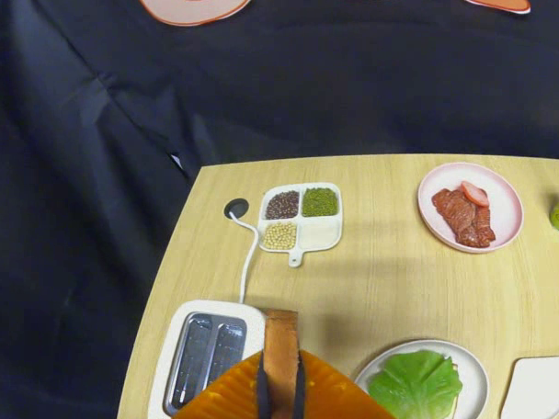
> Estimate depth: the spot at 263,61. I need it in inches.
24.5 inches
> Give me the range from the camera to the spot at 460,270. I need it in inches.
16.5 inches
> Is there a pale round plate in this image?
Yep
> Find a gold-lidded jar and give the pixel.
Gold-lidded jar not found
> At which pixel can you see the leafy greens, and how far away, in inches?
416,386, 11.7 inches
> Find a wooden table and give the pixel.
384,285
